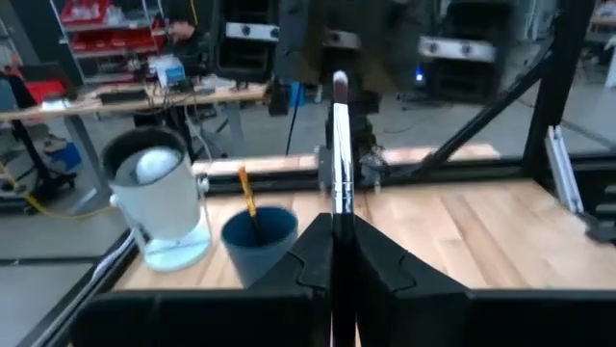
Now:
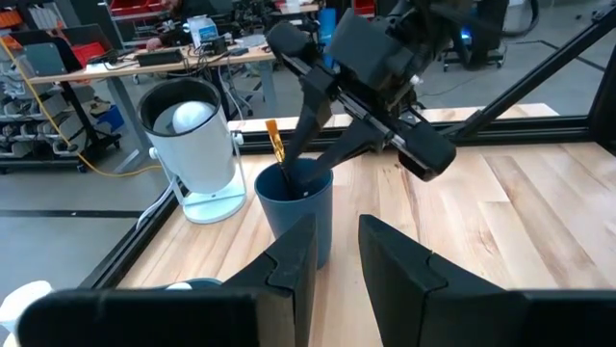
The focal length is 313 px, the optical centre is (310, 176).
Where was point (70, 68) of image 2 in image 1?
[24, 105]
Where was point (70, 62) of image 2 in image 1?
[24, 99]
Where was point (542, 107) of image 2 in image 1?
[487, 147]
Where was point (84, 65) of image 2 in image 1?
[39, 102]
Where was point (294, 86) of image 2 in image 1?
[260, 123]
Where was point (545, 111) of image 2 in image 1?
[489, 151]
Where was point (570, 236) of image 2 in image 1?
[515, 270]
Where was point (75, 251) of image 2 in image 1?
[14, 305]
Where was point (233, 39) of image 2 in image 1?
[200, 79]
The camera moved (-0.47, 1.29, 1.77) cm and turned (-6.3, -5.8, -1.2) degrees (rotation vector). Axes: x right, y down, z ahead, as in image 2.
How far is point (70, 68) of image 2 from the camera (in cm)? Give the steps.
In image 1: (24, 105)
Lens distortion: small
Corrected for the turn = (24, 105) rotated by (6.3, 5.8, 1.2) degrees = (72, 70)
Shift in x = 72 − 70 = 2 px, too small to triangulate
Depth by eye ≈ 202.8 cm
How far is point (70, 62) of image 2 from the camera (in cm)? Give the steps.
In image 1: (24, 99)
Lens distortion: small
Corrected for the turn = (24, 99) rotated by (6.3, 5.8, 1.2) degrees = (71, 64)
Shift in y = 64 − 62 = 2 px, too small to triangulate
Depth by eye ≈ 202.5 cm
